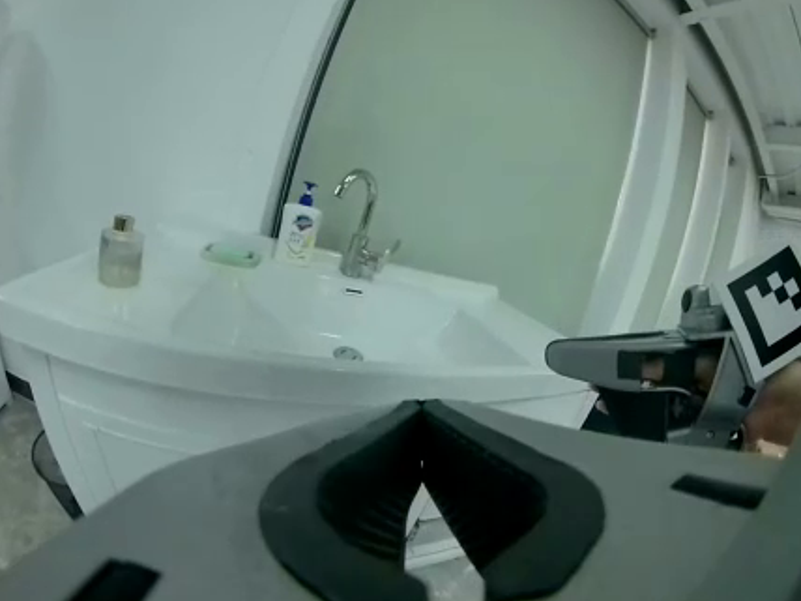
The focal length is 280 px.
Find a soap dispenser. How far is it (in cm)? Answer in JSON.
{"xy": [302, 218], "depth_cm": 63.2}
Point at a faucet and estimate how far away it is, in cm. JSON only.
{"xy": [360, 264], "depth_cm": 72.2}
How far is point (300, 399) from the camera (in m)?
0.287
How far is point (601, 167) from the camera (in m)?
1.247
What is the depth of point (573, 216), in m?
1.243
